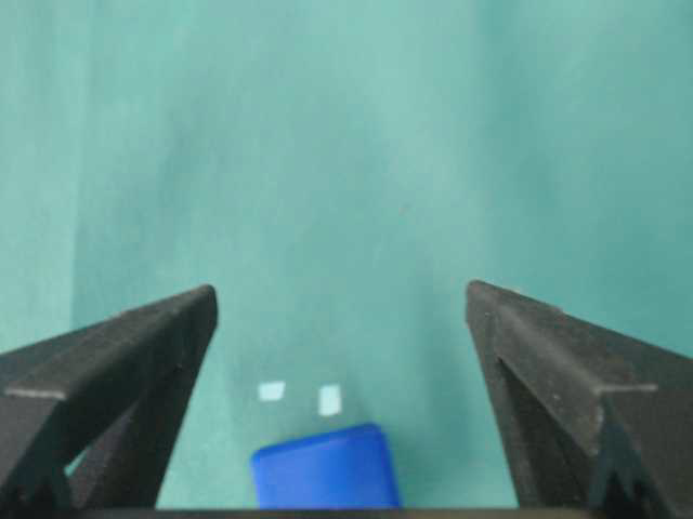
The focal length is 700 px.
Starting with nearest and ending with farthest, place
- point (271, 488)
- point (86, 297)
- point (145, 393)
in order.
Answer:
1. point (145, 393)
2. point (271, 488)
3. point (86, 297)

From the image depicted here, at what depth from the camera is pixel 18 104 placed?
0.857ft

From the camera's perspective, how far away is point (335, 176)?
0.260m

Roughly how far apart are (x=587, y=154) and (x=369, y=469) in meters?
0.139

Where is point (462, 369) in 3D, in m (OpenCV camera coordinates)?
(0.043, 0.036, 0.251)

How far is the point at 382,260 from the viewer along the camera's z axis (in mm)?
256

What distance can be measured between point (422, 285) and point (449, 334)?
0.78 inches

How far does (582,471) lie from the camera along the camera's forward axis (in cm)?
11.5

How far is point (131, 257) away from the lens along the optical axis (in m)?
0.253

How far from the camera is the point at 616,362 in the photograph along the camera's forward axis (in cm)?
10.2

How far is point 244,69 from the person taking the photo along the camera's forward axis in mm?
265

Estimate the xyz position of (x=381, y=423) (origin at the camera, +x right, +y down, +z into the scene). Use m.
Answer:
(0.014, 0.054, 0.248)

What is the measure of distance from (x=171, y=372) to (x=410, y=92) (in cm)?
16.7

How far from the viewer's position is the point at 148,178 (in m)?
0.257

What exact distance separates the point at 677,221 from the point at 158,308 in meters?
0.202

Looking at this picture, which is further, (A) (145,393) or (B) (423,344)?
(B) (423,344)

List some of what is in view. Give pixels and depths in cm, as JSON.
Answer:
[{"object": "blue block", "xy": [322, 469], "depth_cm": 22.6}]

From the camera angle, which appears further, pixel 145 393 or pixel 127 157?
pixel 127 157
